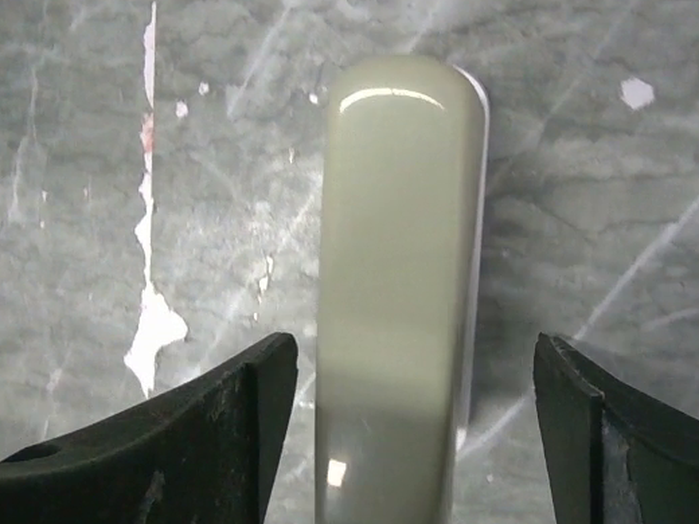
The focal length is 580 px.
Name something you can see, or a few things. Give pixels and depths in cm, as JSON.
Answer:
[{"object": "beige bar", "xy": [401, 227], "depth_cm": 10.7}]

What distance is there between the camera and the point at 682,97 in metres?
0.121

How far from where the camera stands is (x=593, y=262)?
139mm

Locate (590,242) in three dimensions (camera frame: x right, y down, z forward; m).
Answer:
(0.060, -0.005, 0.138)

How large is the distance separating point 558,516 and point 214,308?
110 mm

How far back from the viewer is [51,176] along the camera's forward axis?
0.177m

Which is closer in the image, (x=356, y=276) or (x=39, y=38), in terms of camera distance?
(x=356, y=276)

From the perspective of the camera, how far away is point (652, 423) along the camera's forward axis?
0.261 ft

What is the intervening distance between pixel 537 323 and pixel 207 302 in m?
0.094

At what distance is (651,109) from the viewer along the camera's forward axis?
0.407 ft

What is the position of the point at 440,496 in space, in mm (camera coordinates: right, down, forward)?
(19, 48, 117)

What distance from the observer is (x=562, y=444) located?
0.356 ft

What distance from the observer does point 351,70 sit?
0.107 m

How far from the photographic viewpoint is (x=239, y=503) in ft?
0.371

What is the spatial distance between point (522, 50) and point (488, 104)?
14 millimetres

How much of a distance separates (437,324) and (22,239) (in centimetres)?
13.9

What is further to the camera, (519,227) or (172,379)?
(172,379)

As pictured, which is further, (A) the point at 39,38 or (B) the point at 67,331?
(B) the point at 67,331
